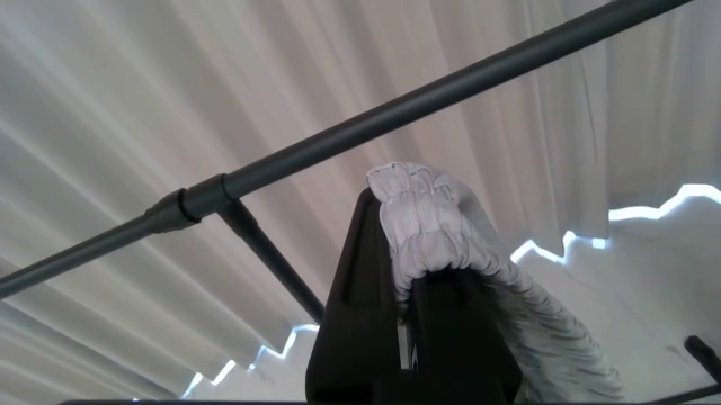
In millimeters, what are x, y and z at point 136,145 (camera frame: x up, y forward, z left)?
(159, 979, 604)

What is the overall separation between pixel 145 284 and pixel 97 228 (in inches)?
10.67

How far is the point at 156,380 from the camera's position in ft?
5.15

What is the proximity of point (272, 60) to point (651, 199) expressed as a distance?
1.42 m

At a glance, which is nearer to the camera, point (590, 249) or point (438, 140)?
point (438, 140)

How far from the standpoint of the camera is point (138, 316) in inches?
53.66

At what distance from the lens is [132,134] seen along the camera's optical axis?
0.96m

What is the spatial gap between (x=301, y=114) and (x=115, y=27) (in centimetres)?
45.6

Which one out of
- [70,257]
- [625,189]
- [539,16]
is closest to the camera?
[70,257]

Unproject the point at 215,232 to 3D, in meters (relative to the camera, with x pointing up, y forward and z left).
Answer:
(-0.093, 1.207, 0.477)

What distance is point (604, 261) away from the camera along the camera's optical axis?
1.32 metres

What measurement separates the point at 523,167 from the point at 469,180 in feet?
0.61

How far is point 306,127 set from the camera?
1023 millimetres

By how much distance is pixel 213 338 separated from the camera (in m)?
1.49

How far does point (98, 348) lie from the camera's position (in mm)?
1396

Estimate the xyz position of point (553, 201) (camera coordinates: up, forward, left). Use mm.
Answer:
(8, 1254, -669)

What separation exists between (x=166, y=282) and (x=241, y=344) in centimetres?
46.8

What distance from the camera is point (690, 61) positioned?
3.388 ft

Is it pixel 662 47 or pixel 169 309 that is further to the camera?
pixel 169 309

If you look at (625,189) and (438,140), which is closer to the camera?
(438,140)

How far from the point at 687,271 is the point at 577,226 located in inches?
13.46

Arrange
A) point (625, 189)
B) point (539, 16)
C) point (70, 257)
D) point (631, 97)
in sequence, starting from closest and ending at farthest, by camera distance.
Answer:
1. point (70, 257)
2. point (539, 16)
3. point (631, 97)
4. point (625, 189)

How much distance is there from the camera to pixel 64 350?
1.37 m
